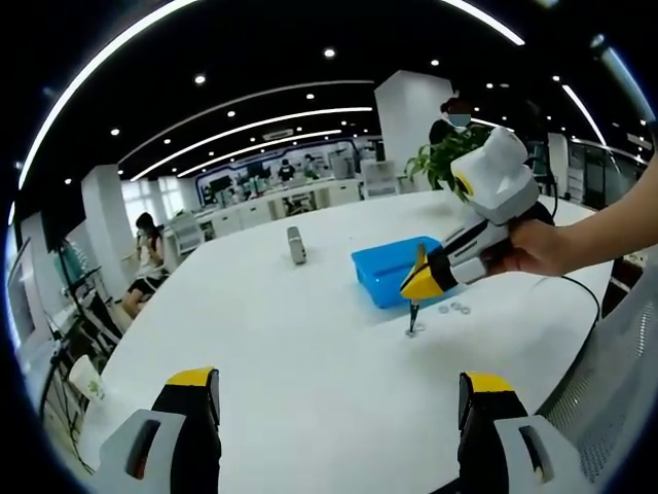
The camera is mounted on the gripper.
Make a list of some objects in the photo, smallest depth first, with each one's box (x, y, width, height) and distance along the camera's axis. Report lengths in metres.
blue plastic basket: [352, 237, 88, 72], 0.415 m
green potted plant: [405, 125, 85, 77], 0.658 m
white office chair: [171, 213, 34, 44], 2.363 m
white office chair: [361, 160, 39, 40], 2.790 m

